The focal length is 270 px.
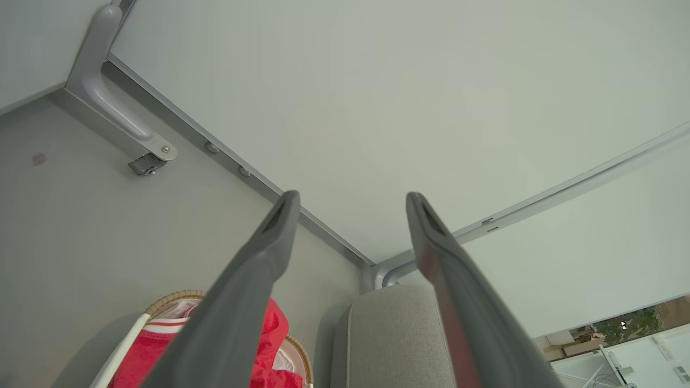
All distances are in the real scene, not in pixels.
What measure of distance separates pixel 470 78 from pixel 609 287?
1.14m

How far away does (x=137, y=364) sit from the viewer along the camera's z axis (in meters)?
0.28

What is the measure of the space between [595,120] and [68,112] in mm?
1119

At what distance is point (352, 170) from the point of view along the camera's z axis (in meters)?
0.70

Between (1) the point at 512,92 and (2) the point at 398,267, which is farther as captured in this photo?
(2) the point at 398,267

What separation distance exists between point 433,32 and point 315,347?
0.76 meters

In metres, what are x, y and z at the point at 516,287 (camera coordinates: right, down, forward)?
(0.683, 0.405, 1.032)

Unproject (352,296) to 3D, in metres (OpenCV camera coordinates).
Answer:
(0.024, 0.375, 0.888)

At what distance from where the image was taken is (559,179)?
2.297ft

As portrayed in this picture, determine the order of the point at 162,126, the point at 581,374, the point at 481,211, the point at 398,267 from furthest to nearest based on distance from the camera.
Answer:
the point at 581,374, the point at 398,267, the point at 481,211, the point at 162,126

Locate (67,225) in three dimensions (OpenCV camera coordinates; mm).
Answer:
(-450, 63, 399)

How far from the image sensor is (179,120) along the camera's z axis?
0.68 m

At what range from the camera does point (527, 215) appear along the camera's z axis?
31.07 inches

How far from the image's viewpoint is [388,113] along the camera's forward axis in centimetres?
59.3

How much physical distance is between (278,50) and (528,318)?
147.8 cm

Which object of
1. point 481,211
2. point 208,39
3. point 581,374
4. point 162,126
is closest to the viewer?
point 208,39

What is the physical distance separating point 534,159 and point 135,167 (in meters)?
0.90

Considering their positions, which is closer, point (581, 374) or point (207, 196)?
point (207, 196)

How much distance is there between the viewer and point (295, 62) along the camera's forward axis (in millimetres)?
527

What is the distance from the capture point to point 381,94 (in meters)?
0.57

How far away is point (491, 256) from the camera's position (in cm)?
91.3

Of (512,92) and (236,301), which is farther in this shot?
(512,92)

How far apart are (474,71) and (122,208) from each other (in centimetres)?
73.7
